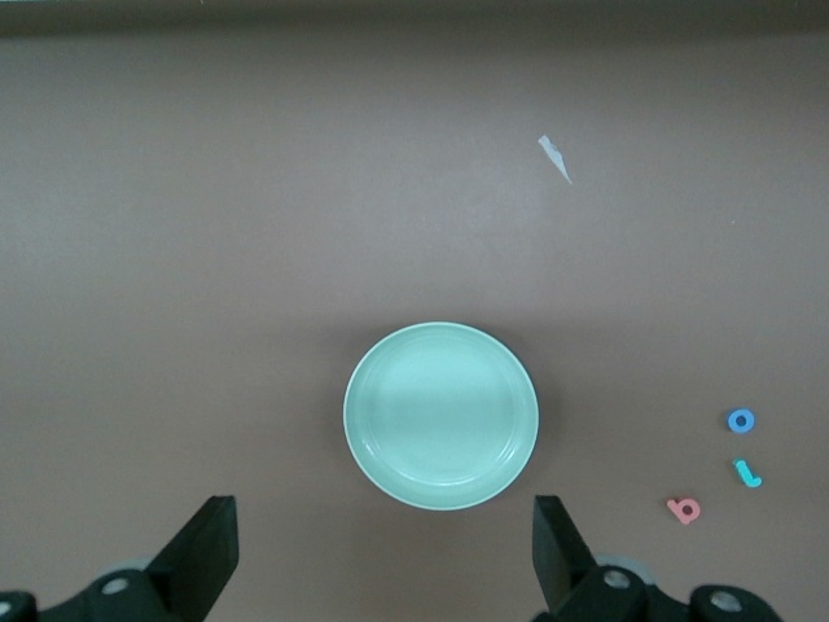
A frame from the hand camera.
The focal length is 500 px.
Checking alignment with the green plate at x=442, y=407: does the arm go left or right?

right

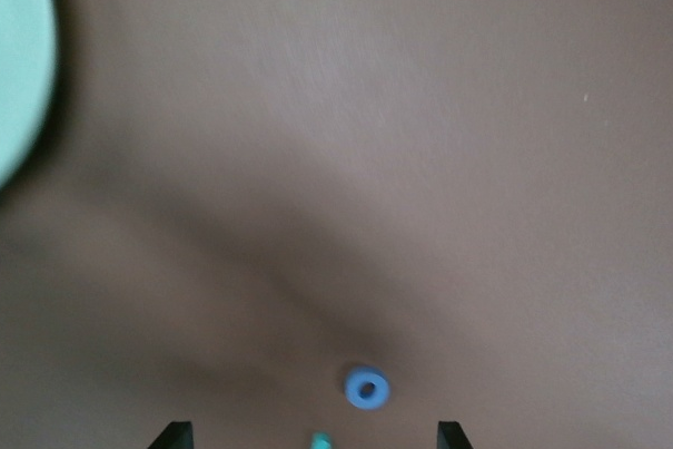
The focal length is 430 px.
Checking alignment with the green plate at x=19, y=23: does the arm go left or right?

left

